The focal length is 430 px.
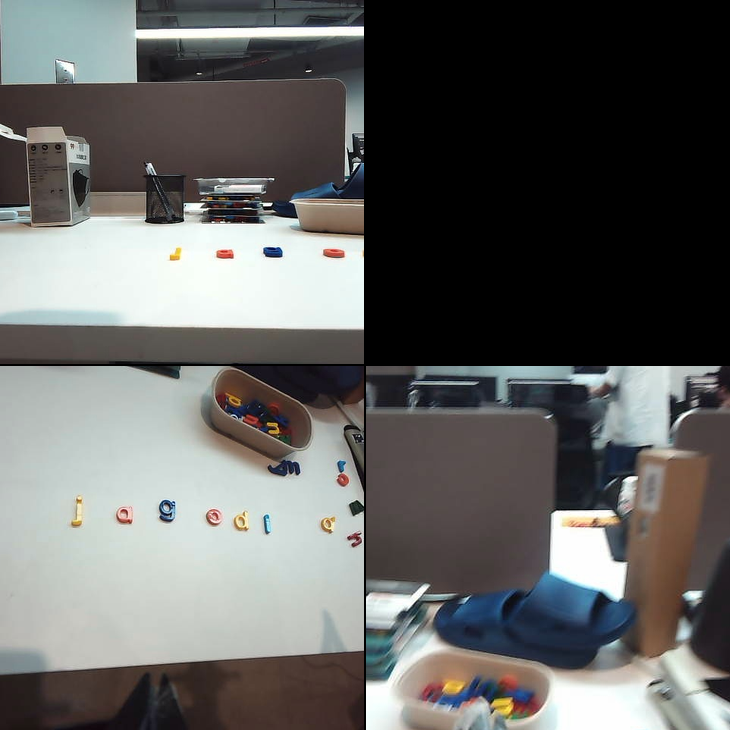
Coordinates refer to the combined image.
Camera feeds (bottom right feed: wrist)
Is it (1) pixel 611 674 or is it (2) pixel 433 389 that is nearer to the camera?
(1) pixel 611 674

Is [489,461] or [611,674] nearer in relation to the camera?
[611,674]

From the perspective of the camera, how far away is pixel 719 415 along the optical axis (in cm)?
70.4

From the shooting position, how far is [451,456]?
70.8cm

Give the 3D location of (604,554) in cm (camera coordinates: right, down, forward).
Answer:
(14.4, 1.6, 110.9)

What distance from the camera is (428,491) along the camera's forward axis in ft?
2.385

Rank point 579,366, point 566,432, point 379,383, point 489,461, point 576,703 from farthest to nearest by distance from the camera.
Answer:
point 579,366 > point 379,383 > point 566,432 > point 489,461 > point 576,703

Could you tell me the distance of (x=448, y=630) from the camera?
675 mm

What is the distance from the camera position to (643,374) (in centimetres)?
331.9

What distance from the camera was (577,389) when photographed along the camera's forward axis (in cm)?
287.6

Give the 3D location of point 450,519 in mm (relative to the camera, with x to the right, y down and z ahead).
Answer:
(-170, -51, 749)

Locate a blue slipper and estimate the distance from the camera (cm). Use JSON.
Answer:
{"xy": [534, 616], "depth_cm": 61.5}

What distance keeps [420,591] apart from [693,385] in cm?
350.4

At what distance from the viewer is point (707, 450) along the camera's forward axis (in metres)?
0.724

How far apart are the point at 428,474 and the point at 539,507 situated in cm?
19.4

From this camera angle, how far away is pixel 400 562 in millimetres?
771

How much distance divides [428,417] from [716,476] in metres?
0.484

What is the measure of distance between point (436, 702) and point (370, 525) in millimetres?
356
